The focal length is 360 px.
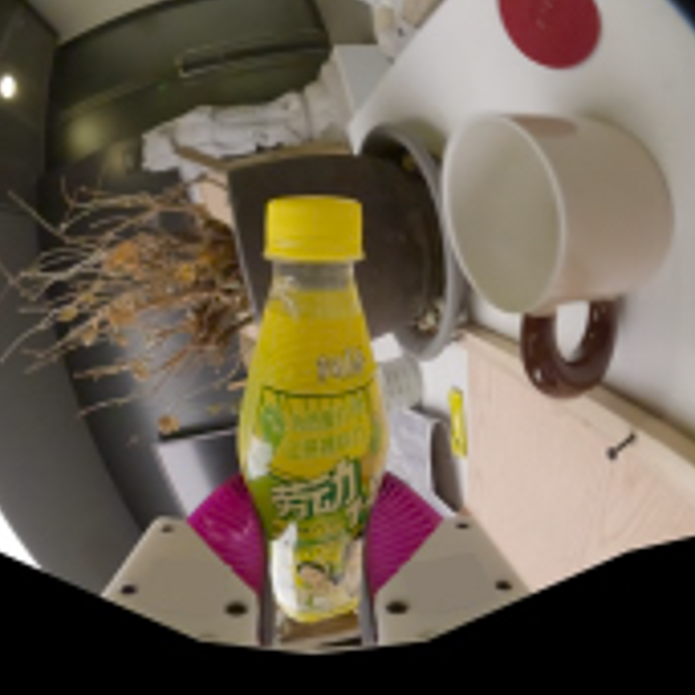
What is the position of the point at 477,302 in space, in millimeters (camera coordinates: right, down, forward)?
(126, -42, 324)

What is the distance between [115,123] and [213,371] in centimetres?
225.4

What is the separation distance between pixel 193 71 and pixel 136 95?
1.732 ft

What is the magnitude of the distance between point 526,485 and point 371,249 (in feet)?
0.866

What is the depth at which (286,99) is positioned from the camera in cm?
175.9

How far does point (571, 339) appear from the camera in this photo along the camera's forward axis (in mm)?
211

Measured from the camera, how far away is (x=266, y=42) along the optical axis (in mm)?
2125

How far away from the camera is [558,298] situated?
0.118m

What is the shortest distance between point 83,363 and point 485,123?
2.957 m

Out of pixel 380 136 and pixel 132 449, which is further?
pixel 132 449

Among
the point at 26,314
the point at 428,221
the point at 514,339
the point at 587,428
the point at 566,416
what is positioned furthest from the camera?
the point at 26,314

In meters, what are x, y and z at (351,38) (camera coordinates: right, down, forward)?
(0.104, -2.283, 1.880)

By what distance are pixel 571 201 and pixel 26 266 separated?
304.4 centimetres

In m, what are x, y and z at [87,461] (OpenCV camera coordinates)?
(-2.030, 0.944, 2.152)

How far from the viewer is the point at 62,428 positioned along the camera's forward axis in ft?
6.410

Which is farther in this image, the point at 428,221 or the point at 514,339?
the point at 428,221

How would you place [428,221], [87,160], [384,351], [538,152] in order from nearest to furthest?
[538,152] → [428,221] → [384,351] → [87,160]

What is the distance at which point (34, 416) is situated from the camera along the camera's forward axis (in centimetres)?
165.3

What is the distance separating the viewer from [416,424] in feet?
1.756

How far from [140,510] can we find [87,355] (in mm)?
1466

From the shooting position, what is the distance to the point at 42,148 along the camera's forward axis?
1817mm

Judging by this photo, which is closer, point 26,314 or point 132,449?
point 26,314

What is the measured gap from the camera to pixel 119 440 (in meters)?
2.386
